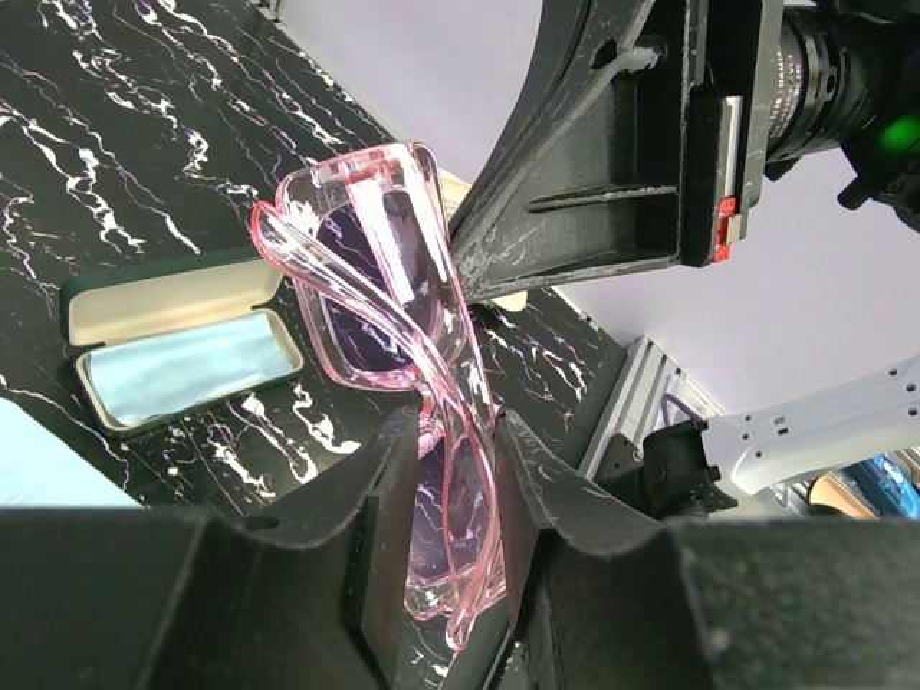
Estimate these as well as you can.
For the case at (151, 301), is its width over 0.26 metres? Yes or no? no
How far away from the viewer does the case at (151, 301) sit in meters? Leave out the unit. 0.403
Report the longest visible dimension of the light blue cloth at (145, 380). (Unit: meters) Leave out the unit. 0.141
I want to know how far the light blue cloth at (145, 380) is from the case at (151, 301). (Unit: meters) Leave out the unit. 0.059
